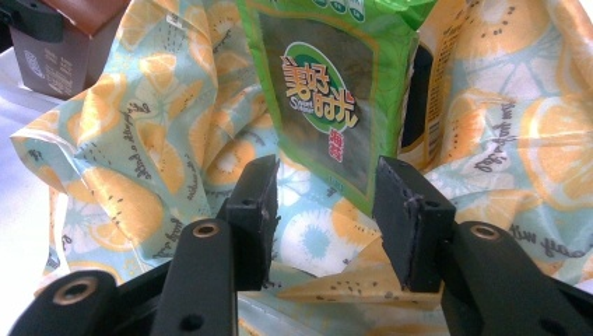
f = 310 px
From the lens, point (452, 206) is about 3 inches away.
The range from the camera to point (293, 67) is 6 inches.
Relative to the camera, point (414, 270) sits at a depth of 3 inches.
The photo places point (123, 104) at a depth of 6 inches.
Point (462, 38) and point (452, 206) are 4 inches apart.
The camera's distance to point (99, 164) comes out to 5 inches.
